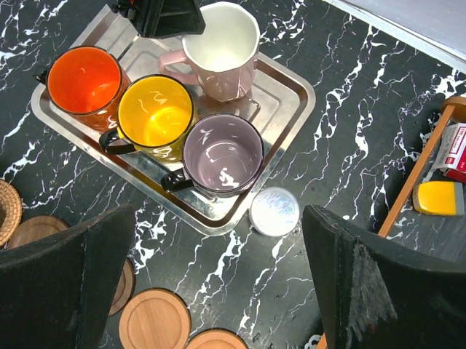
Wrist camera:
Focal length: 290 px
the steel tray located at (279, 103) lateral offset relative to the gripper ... Right by 8 centimetres.
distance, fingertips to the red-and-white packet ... 36 centimetres.
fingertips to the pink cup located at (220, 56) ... 25 centimetres.
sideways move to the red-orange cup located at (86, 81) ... Left by 18 centimetres.
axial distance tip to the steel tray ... 26 centimetres.
